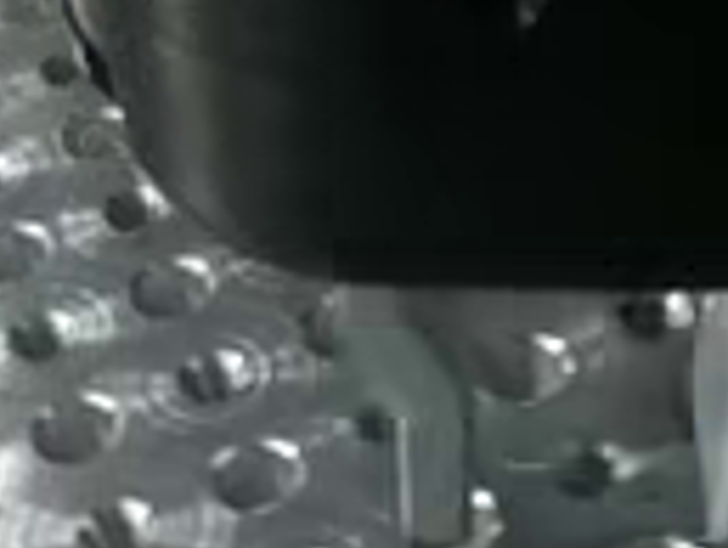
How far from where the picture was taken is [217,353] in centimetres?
17.6

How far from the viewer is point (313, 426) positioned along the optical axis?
0.167 meters

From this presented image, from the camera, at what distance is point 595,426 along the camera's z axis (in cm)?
16.2

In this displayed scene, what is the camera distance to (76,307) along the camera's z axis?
0.184 m

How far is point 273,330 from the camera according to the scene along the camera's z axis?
178 millimetres

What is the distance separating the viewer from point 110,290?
0.608 feet

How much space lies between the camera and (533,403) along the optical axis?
165 millimetres

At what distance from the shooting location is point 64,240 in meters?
0.192

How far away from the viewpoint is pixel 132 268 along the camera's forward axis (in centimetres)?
18.7
